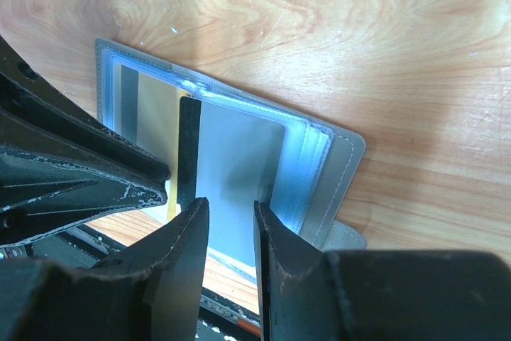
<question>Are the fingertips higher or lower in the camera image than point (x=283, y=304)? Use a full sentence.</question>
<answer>The fingertips are higher in the camera image.</answer>
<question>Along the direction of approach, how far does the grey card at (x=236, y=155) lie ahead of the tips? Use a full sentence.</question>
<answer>Along the tool axis, the grey card at (x=236, y=155) sits beyond the tool tip by 1.7 centimetres.</answer>
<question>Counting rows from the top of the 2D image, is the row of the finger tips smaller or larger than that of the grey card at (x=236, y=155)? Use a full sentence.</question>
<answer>The row number is larger for the finger tips.</answer>
